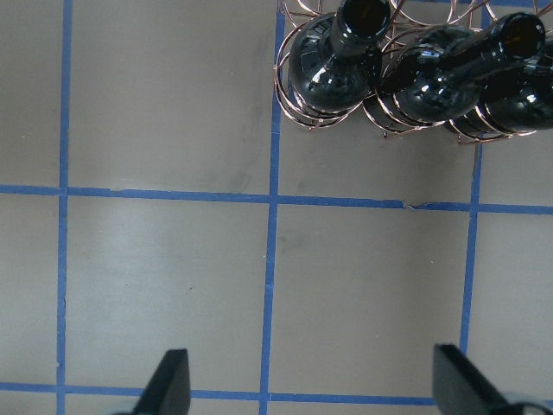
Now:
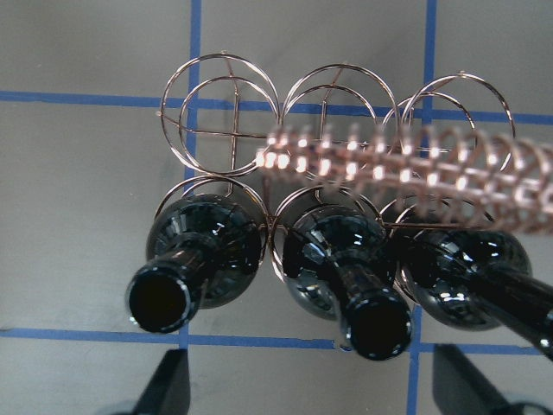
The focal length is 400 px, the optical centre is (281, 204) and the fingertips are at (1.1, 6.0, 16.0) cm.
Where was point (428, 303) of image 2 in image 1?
[515, 112]
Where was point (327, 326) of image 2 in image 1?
[399, 187]
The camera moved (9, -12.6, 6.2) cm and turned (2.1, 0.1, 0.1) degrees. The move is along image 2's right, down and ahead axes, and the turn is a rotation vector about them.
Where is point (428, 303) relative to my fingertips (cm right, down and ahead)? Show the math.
Match in image 1: (515, 112)
Lens distortion: small
Corrected for the turn = (515, 112) rotated by (-2.1, -0.1, -0.1) degrees = (512, 127)
Parallax in y = 127 − 303 = -176 px
Pixels from centre = 127 − 204 = -77 px
Depth = (focal length × move down − pixels from centre × move ahead) / parallax = (400 × (-12.6) − (-77) × 6.2) / (-176) = (-5040 − (-477.4)) / (-176) = -4562.6 / (-176) = 25.9 cm
Right of the camera = (x − centre x) × depth / focal length = (428 − 281) × 25.9 / 400 = 9.5 cm
Down from the camera = (y − centre y) × depth / focal length = (303 − 204) × 25.9 / 400 = 6.4 cm
From the fingertips = (right, down, depth) − fingertips = (9.5, 6.4, 25.9) − (1.1, 6.0, 16.0) = (8.4, 0.4, 9.9) cm
Between the fingers? no
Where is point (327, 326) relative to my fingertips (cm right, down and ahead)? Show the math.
Match in image 1: (399, 187)
Lens distortion: small
Corrected for the turn = (399, 187) rotated by (-2.1, -0.1, -0.1) degrees = (398, 201)
Parallax in y = 201 − 326 = -125 px
Pixels from centre = 201 − 204 = -3 px
Depth = (focal length × move down − pixels from centre × move ahead) / parallax = (400 × (-12.6) − (-3) × 6.2) / (-125) = (-5040 − (-18.6)) / (-125) = -5021.4 / (-125) = 40.2 cm
Right of the camera = (x − centre x) × depth / focal length = (327 − 281) × 40.2 / 400 = 4.6 cm
Down from the camera = (y − centre y) × depth / focal length = (326 − 204) × 40.2 / 400 = 12.3 cm
From the fingertips = (right, down, depth) − fingertips = (4.6, 12.3, 40.2) − (1.1, 6.0, 16.0) = (3.5, 6.3, 24.2) cm
Between the fingers? no
